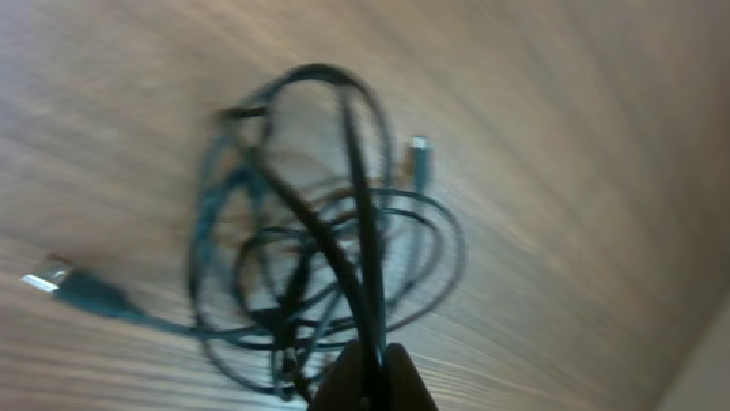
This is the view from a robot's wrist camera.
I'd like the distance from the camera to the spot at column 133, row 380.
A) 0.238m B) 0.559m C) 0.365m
A
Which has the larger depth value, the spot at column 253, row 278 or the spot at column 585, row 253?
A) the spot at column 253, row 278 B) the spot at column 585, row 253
B
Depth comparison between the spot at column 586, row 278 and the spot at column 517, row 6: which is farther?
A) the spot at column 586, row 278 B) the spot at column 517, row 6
A
